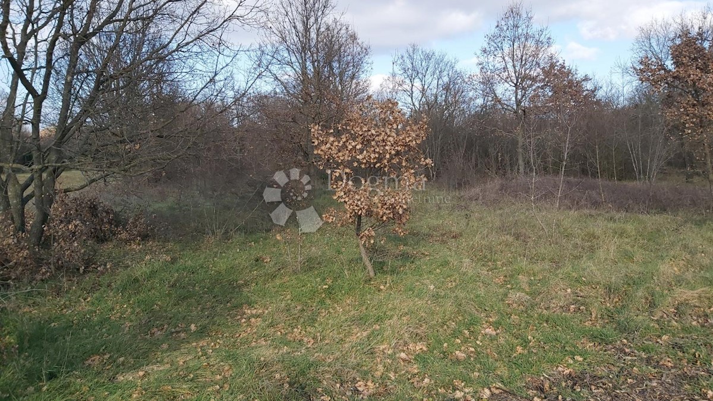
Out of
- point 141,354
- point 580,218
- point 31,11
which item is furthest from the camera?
point 580,218

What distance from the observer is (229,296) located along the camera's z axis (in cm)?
589

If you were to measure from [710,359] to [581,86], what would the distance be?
1532cm

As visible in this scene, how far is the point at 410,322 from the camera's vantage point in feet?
15.3

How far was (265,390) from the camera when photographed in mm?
3396

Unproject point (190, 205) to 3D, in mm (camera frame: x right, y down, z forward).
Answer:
(-4542, 130, 11367)

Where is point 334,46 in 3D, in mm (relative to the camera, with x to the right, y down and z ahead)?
(-772, -5499, 14797)

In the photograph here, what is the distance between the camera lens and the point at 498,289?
18.5ft

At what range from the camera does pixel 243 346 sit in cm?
444

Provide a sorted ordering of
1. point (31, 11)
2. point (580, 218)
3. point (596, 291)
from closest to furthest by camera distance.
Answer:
point (596, 291) → point (31, 11) → point (580, 218)

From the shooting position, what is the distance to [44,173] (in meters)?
7.28

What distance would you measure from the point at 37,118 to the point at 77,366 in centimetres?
489

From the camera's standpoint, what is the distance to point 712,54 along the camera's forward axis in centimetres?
858

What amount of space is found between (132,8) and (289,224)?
6.29 metres

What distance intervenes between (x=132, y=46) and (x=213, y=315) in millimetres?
5435

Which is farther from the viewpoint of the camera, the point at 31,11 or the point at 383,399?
the point at 31,11

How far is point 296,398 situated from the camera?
131 inches

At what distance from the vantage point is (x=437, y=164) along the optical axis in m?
22.1

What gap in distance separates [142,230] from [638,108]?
22.9 m

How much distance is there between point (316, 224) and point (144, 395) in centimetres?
767

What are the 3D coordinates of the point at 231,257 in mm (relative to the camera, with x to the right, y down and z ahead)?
(-2281, 1040, 7582)

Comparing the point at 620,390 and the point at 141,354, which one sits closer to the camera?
the point at 620,390
